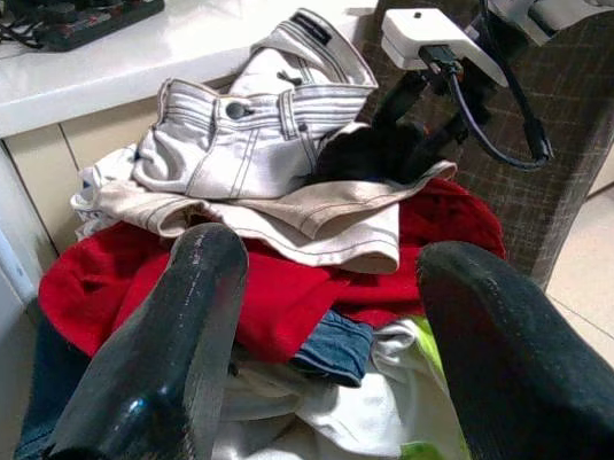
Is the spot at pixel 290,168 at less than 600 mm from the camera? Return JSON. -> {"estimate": true}
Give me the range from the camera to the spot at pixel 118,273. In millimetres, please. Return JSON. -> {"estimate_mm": 300}
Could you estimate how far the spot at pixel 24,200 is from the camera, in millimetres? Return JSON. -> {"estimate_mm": 465}
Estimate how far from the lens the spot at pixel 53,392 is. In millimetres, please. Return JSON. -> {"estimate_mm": 287}
